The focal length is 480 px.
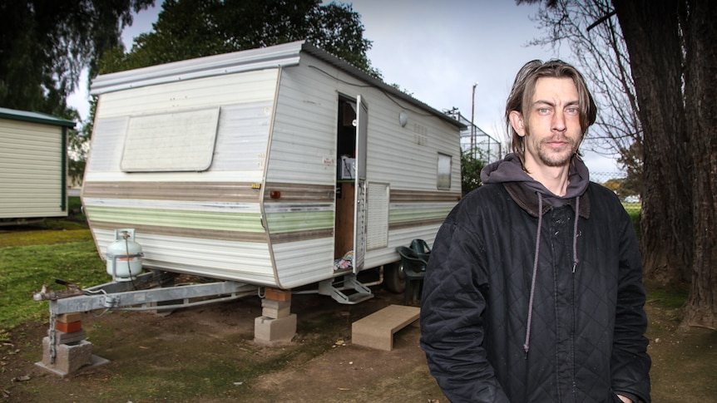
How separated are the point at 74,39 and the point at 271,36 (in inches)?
400

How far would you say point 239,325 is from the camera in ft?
19.6

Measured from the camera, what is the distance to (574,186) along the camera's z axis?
171cm

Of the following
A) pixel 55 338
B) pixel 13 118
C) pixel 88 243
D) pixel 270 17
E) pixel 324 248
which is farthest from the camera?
pixel 270 17

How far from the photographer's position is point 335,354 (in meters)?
5.08

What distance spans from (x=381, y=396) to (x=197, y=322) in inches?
115

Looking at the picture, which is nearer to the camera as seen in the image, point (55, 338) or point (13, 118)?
point (55, 338)

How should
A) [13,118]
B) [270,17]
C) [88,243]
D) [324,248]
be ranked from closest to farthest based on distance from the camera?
[324,248] < [88,243] < [13,118] < [270,17]

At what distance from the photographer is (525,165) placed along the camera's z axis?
178 centimetres

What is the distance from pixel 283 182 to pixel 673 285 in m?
5.07

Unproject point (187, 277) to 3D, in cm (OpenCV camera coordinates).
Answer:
(-284, 126, 804)

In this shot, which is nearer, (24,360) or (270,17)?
(24,360)

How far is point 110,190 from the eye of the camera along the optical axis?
18.8 feet

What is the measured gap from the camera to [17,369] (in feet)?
14.3

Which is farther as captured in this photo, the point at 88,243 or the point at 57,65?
the point at 57,65

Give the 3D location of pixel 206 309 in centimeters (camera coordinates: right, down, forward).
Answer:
(-206, 146, 655)

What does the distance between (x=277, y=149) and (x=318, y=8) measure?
17.7m

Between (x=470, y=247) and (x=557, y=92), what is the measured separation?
0.66m

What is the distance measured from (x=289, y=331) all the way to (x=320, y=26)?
1759 centimetres

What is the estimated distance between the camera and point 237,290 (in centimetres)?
533

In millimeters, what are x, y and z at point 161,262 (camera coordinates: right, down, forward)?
(-2255, 706, 5547)

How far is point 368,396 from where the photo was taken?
4066 mm

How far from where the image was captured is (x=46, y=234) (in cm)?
1197
